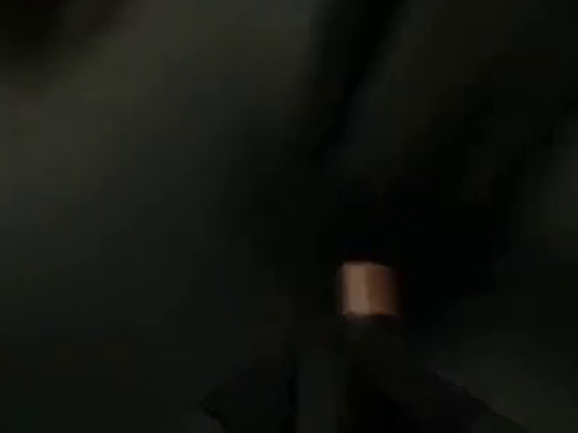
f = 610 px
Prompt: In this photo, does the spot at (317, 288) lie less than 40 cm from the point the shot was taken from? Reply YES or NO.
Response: YES

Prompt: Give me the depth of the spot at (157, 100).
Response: The spot at (157, 100) has a depth from the camera of 22.4 cm.

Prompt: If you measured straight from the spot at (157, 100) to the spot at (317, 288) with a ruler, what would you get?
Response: The distance from the spot at (157, 100) to the spot at (317, 288) is 9.5 cm.

